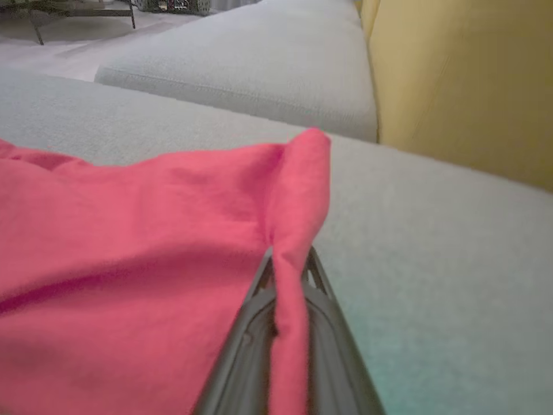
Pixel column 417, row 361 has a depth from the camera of 133mm.
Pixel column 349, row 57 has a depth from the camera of 736mm.
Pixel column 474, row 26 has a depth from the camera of 352mm.
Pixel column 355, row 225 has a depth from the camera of 202mm.
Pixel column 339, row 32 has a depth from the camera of 952mm.
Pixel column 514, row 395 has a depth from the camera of 125mm.
